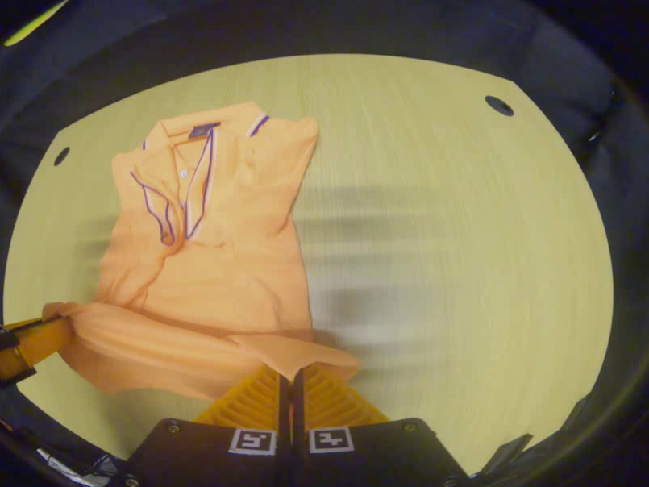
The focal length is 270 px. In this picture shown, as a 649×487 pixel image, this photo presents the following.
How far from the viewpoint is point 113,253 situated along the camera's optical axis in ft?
0.673

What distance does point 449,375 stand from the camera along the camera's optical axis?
0.566 feet

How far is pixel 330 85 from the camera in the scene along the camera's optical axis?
308mm

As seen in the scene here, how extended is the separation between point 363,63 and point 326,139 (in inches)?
9.20

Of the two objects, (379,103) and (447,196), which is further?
(379,103)

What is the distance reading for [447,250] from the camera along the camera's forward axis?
21.3 cm

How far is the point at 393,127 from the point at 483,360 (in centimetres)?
29.0

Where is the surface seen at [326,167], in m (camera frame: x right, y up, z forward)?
(0.003, 0.086, 0.249)

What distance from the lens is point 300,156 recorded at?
0.795ft

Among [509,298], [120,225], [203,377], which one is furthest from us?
[120,225]

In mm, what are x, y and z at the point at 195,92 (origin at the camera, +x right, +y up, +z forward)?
(-204, 292, 323)

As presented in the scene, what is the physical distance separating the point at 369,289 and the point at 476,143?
0.249 metres

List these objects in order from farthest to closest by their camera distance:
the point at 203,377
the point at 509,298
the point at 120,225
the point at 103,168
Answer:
the point at 103,168, the point at 120,225, the point at 509,298, the point at 203,377

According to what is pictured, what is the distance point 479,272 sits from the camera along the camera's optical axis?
20.4 centimetres

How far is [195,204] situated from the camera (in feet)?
0.729

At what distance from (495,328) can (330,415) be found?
18.5 centimetres

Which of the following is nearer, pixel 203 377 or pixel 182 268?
pixel 203 377

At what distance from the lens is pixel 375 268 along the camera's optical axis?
0.684 feet

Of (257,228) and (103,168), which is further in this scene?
(103,168)

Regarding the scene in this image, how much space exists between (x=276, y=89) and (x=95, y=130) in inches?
15.28

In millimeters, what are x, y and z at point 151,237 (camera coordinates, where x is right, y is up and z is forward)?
(-173, 8, 218)

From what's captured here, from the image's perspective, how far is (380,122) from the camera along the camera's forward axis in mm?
274

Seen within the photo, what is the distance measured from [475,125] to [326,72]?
23.7 cm
